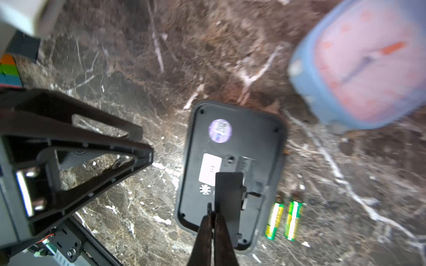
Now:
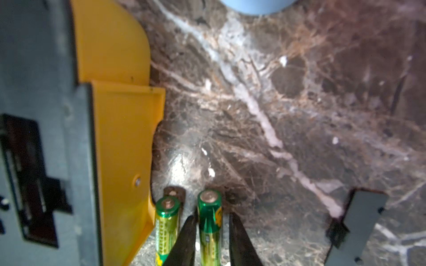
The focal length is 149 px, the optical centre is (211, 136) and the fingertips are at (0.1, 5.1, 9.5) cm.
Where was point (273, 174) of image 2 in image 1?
[337, 191]
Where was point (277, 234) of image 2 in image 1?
[338, 226]
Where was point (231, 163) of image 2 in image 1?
[313, 183]
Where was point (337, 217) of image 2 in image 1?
[375, 219]
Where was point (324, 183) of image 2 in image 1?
[366, 199]
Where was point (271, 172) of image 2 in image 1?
[335, 190]
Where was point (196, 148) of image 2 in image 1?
[295, 173]
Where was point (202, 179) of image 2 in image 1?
[296, 190]
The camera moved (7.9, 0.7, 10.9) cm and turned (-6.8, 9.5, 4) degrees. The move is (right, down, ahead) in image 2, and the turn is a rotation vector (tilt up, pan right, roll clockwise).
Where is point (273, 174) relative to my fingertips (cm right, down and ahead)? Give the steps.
In image 1: (337, 191)
Lens distortion: small
Without the rotation = (337, 191) rotated by (6.8, -9.5, -4) degrees = (299, 160)
Shift in x = 299 - 273 = 26 px
Pixels from centre = 299 - 211 = 88 px
Depth = (focal length * move right - pixels from centre * move ahead) / shift = (149 * 7.9 - 88 * 10.9) / 26 = (1177.1 - 959.2) / 26 = 217.9 / 26 = 8.4 cm
Right of the camera ~ 3.6 cm
Down from the camera ~ 2.0 cm
Offset = (right, down, depth) - fingertips = (3.6, 2.0, 8.4) - (0.1, 5.1, 9.5) = (3.5, -3.1, -1.1) cm
If I closed now, would that point be between the fingertips? no
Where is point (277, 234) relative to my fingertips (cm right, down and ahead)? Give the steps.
In image 1: (338, 226)
Lens distortion: small
Without the rotation = (338, 226) rotated by (6.8, -9.5, -4) degrees = (299, 188)
Shift in y = 188 - 234 = -46 px
Pixels from centre = 188 - 136 = 52 px
Depth = (focal length * move down - pixels from centre * move ahead) / shift = (149 * 0.7 - 52 * 10.9) / (-46) = (104.3 - 566.8) / (-46) = -462.5 / (-46) = 10.1 cm
Right of the camera ~ 4.5 cm
Down from the camera ~ 6.2 cm
Offset = (right, down, depth) - fingertips = (4.5, 6.2, 10.1) - (0.1, 5.1, 9.5) = (4.4, 1.1, 0.6) cm
If I closed now, would that point be between the fingertips? maybe
